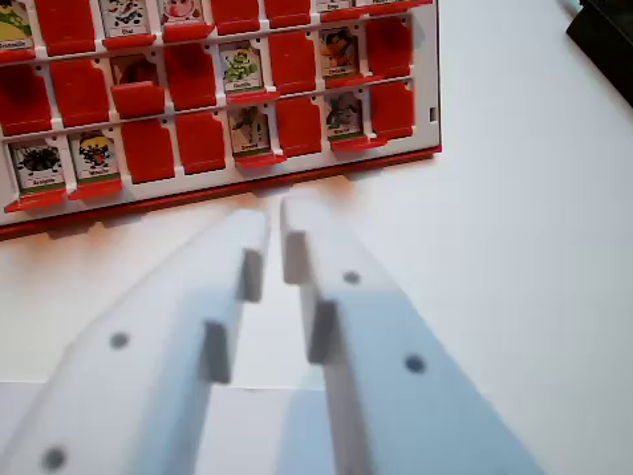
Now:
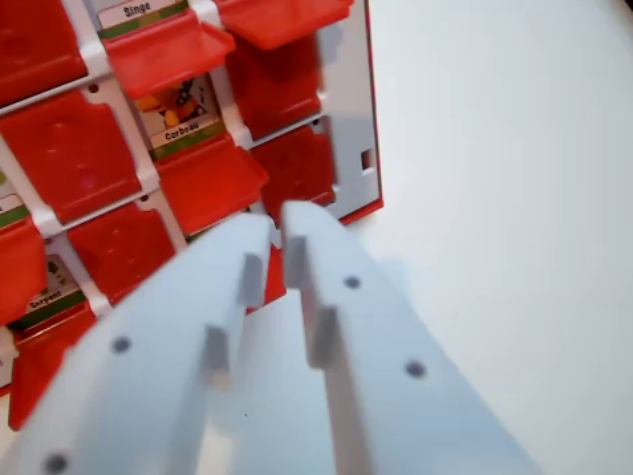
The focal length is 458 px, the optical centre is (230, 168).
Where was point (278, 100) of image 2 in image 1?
[388, 61]
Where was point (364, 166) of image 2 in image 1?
[431, 118]
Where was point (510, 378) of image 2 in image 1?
[523, 261]
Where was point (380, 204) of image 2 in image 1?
[439, 149]
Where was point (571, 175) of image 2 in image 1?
[570, 164]
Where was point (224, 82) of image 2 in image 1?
[363, 45]
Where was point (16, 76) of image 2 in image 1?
[284, 16]
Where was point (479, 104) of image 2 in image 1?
[508, 118]
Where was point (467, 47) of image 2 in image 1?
[501, 90]
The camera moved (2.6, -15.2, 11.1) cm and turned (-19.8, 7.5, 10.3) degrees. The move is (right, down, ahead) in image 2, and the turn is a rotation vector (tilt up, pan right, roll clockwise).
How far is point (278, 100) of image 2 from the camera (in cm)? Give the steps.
Same point in image 1: (388, 61)
Lens distortion: small
With the camera's turn undone = (388, 61) rotated by (19.8, -7.5, -10.3) degrees = (304, -147)
Disparity in y = -147 − 100 = -247 px
Pixels from centre = -147 − 168 = -315 px
Depth = (focal length × move down − pixels from centre × move ahead) ÷ disparity = (458 × (-15.2) − (-315) × 11.1) ÷ (-247) = (-6961.6 − (-3496.5)) ÷ (-247) = -3465.1 ÷ (-247) = 14.0 cm
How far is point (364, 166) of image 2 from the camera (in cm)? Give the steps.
Same point in image 1: (431, 118)
Lens distortion: small
With the camera's turn undone = (431, 118) rotated by (19.8, -7.5, -10.3) degrees = (354, -82)
Disparity in y = -82 − 166 = -248 px
Pixels from centre = -82 − 168 = -250 px
Depth = (focal length × move down − pixels from centre × move ahead) ÷ disparity = (458 × (-15.2) − (-250) × 11.1) ÷ (-248) = (-6961.6 − (-2775)) ÷ (-248) = -4186.6 ÷ (-248) = 16.9 cm
